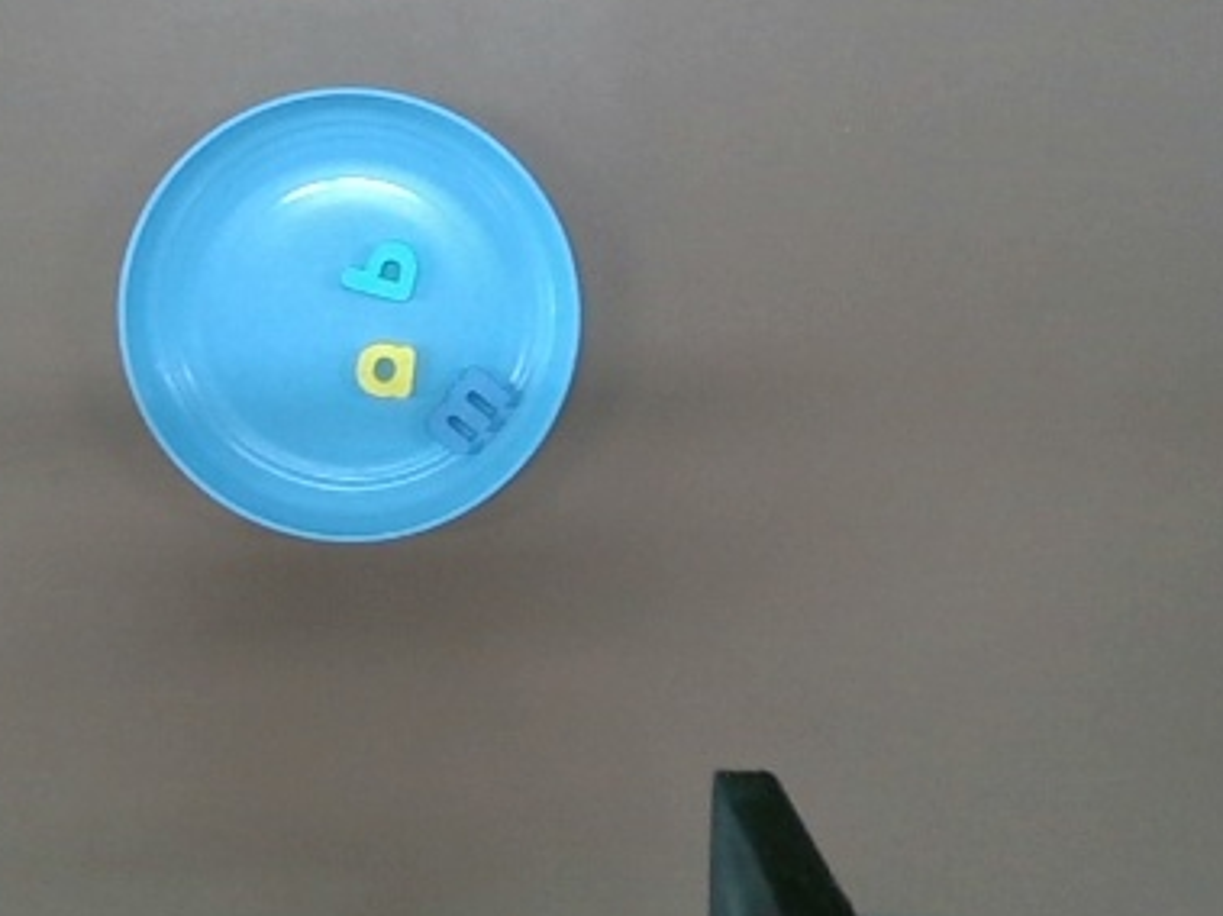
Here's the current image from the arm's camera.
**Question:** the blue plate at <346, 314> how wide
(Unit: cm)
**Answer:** 19.7 centimetres.

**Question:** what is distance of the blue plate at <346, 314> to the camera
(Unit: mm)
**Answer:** 556 millimetres.

